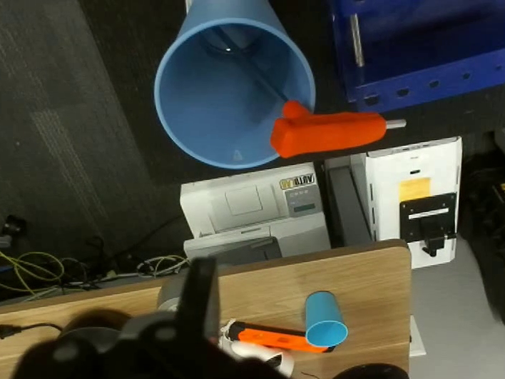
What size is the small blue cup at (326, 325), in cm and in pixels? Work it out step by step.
Real span ~ 9.8 cm
Edges: (326, 291), (326, 347)
Span in pixels = 347 - 291 = 56 px
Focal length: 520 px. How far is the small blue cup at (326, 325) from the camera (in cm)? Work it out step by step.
Distance = focal length * real span / span in pixels = 520 * 9.8 / 56 = 91.0 cm
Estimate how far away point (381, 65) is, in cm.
37.4
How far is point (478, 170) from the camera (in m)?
1.520
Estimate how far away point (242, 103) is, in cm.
35.0
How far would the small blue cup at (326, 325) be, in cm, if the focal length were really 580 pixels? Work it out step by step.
Distance = focal length * real span / span in pixels = 580 * 9.8 / 56 = 101.5 cm
